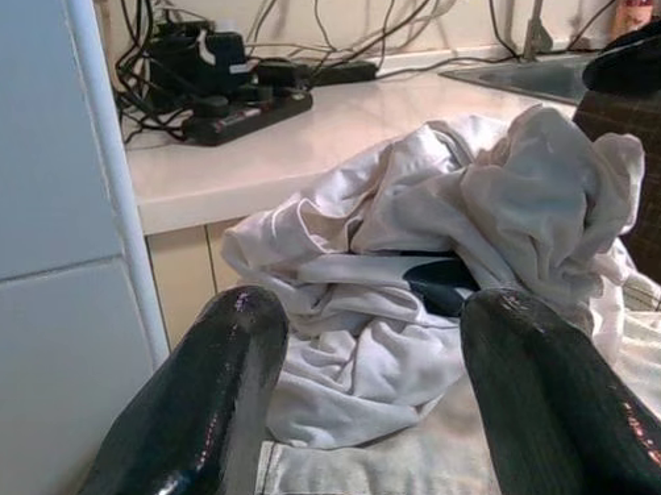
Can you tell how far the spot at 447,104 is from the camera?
Around 827 mm.
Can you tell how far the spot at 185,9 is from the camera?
Around 880 mm.
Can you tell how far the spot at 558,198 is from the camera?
Around 292 mm.
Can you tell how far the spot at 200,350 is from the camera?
Around 72 mm.
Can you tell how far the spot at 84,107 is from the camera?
Around 241 mm.
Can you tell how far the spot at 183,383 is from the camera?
Around 66 mm.
